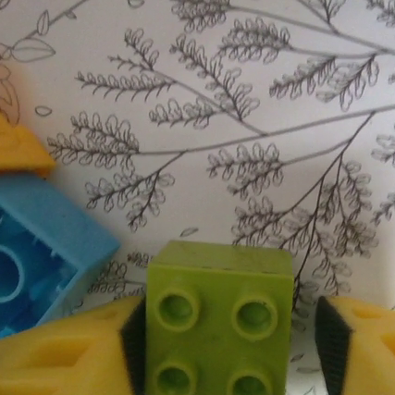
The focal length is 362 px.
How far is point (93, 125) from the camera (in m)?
0.095
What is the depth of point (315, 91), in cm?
8.8
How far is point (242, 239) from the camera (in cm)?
9.4
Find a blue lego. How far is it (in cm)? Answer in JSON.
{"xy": [4, 270], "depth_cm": 8.0}
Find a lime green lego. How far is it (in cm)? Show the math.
Pixel: (218, 330)
Opposite edges: (146, 320), (290, 321)
Span in the image = √((290 − 146)² + (321 − 320)²) = 144 px
Actual span ≈ 3.2 cm
Distance from the camera = focal length × actual span / span in the image = 362 × 3.2 / 144 = 8.0 cm
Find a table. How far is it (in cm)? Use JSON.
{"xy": [299, 95], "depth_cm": 8.9}
